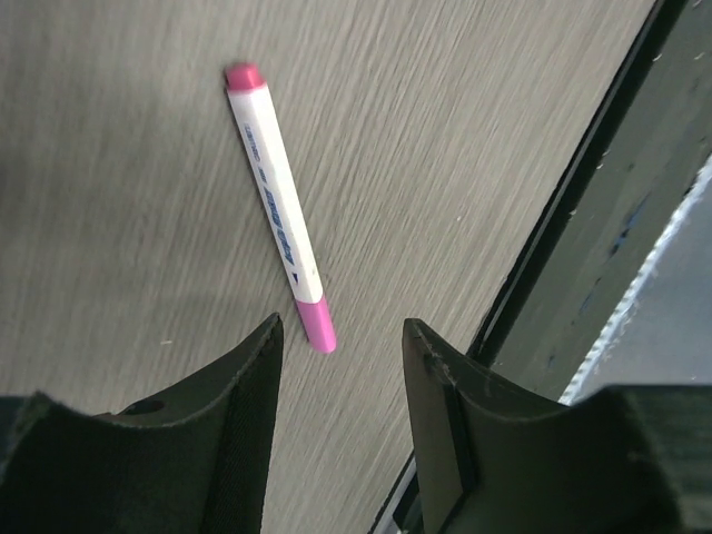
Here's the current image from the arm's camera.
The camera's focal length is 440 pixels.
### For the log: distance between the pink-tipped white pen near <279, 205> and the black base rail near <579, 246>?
20.7 centimetres

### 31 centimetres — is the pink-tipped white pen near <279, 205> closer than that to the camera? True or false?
true

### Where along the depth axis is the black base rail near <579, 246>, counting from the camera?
27.8 centimetres

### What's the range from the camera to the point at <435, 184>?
20.1 centimetres

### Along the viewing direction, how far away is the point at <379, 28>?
15.8 centimetres

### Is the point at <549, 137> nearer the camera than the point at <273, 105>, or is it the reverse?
the point at <273, 105>

